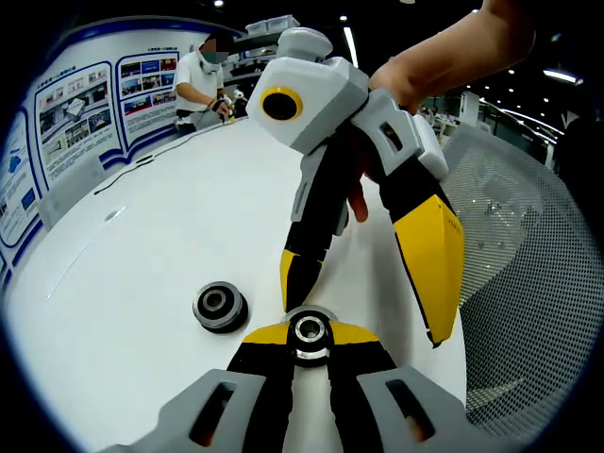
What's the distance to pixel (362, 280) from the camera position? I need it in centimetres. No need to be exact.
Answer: 17
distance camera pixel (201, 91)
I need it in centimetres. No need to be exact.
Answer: 103
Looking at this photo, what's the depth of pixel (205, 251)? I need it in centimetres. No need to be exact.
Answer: 20
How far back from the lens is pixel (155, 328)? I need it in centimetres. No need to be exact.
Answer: 12
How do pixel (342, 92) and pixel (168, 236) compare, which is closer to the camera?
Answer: pixel (342, 92)
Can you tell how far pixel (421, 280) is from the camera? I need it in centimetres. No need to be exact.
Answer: 6
